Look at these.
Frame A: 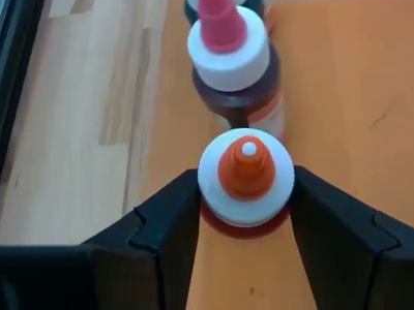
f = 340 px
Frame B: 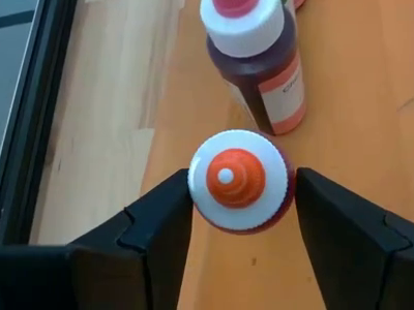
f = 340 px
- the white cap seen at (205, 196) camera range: 9.3 centimeters
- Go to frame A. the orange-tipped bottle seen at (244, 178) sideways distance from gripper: 0.3 centimeters left
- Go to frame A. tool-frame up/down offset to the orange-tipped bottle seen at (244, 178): 1.4 centimeters up
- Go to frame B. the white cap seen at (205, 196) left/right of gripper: Left
